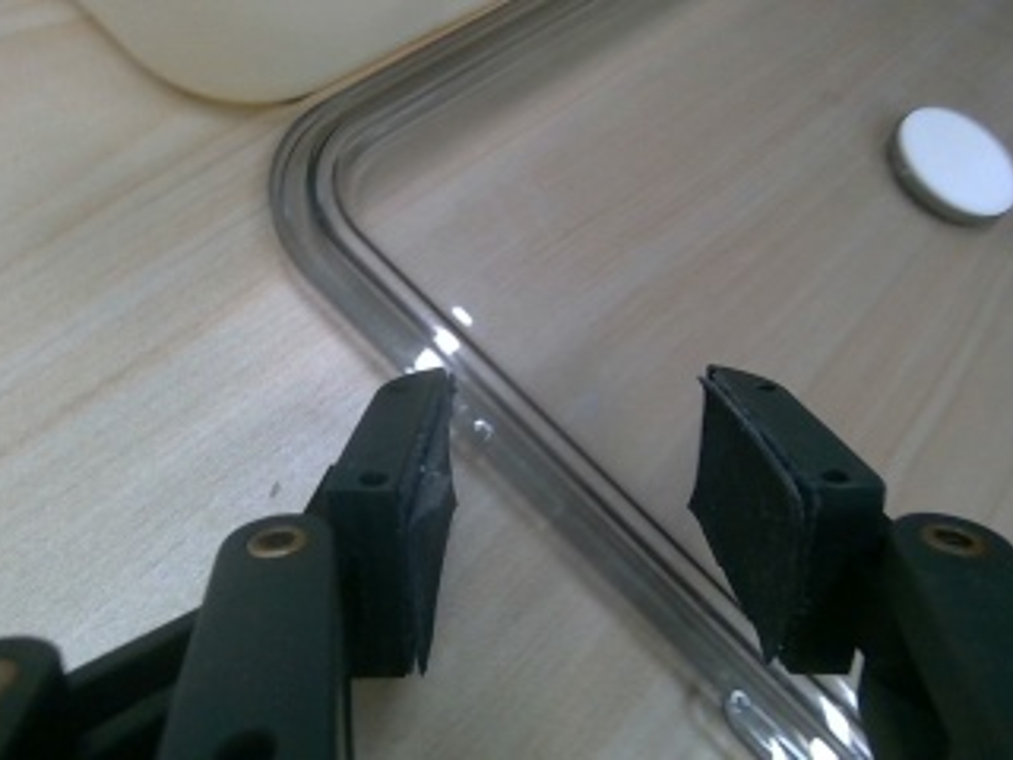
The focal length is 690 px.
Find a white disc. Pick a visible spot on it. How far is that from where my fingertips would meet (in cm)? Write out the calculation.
Where the fingertips would meet: at (572, 419), depth ≈ 11.2 cm
White disc: at (957, 163), depth ≈ 17.7 cm
Ahead = object depth - fingertip depth = 17.7 - 11.2 = 6.5 cm
Right of the fingertips ≈ 10.6 cm
Down from the fingertips ≈ -6.3 cm
Total distance = √(ahead² + right² + down²) = √(6.5² + 10.6² + (-6.3)²) = 13.9 cm
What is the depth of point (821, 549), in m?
0.071
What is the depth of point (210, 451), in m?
0.108
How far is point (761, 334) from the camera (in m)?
0.145
